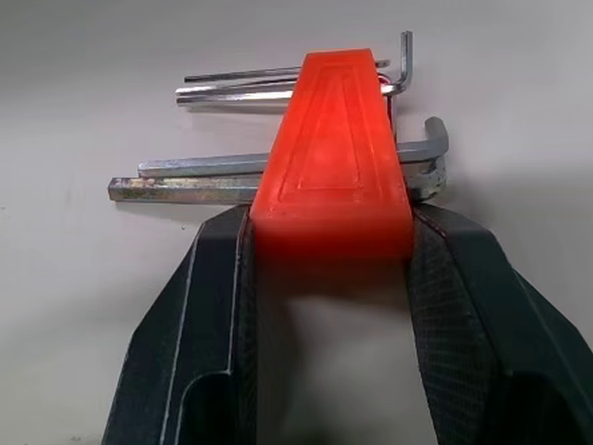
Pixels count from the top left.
Question: Say how far the point at column 58, row 194 is from the point at column 303, row 103.
A) 0.054 meters
B) 0.025 meters
Answer: A) 0.054 meters

Question: Could you estimate how far the point at column 482, row 344 is from the camera?
A) 0.104 meters
B) 0.063 meters
Answer: B) 0.063 meters

Question: distance from the point at column 327, row 430 to the point at column 383, row 330?
Answer: 0.020 meters

